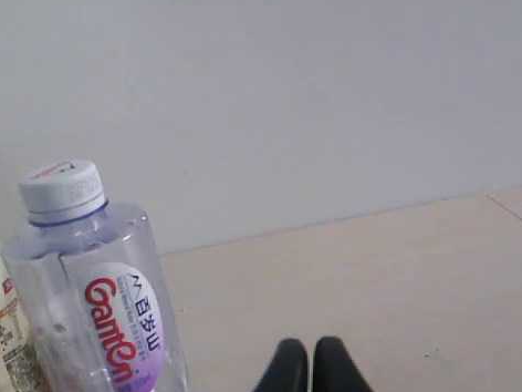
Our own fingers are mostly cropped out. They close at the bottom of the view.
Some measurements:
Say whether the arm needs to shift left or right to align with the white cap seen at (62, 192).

left

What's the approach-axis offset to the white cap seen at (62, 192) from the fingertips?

11.6 cm

